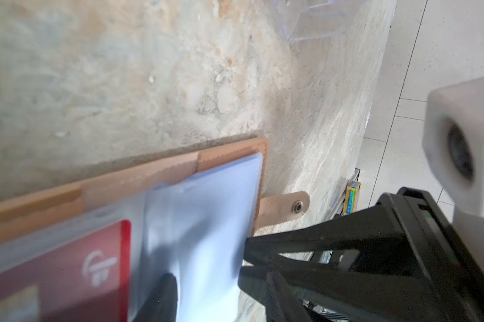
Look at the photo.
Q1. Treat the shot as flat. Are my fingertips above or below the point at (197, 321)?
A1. above

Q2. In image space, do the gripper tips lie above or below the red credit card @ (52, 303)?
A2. above

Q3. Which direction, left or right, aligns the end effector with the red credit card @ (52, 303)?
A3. left

